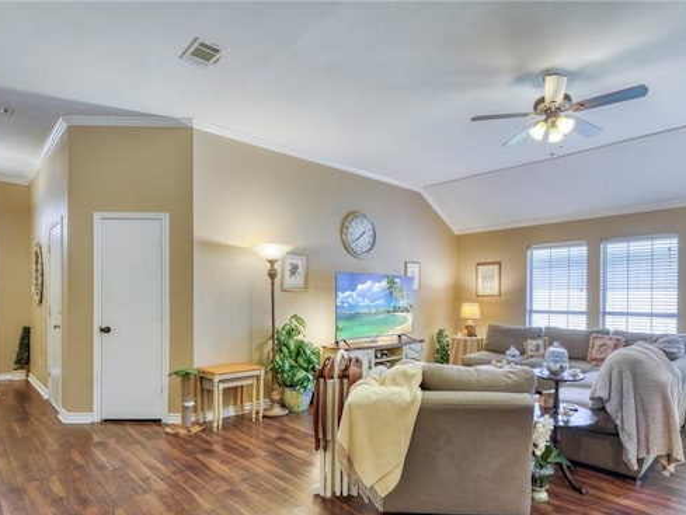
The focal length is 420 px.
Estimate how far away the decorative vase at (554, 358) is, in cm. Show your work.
Endpoints: (556, 341), (556, 375)
Actual size ≈ 26.3 cm
Apparent size = 375 − 341 = 34 px
Depth = focal length × actual size ÷ apparent size = 420 × 26.3 ÷ 34 = 324.9 cm
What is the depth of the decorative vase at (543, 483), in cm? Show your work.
Endpoints: (543, 464), (541, 502)
Actual size ≈ 24.2 cm
Apparent size = √((543 − 541)² + (502 − 464)²) = 38 px
Depth = focal length × actual size ÷ apparent size = 420 × 24.2 ÷ 38 = 267.5 cm
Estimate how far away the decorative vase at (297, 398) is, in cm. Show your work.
Endpoints: (281, 398), (311, 398)
Actual size ≈ 33.7 cm
Apparent size = 311 − 281 = 30 px
Depth = focal length × actual size ÷ apparent size = 420 × 33.7 ÷ 30 = 471.8 cm
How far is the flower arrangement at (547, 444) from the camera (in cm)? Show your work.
Endpoints: (543, 415), (563, 466)
Actual size ≈ 34.5 cm
Apparent size = √((563 − 543)² + (466 − 415)²) = 55 px
Depth = focal length × actual size ÷ apparent size = 420 × 34.5 ÷ 55 = 263.5 cm
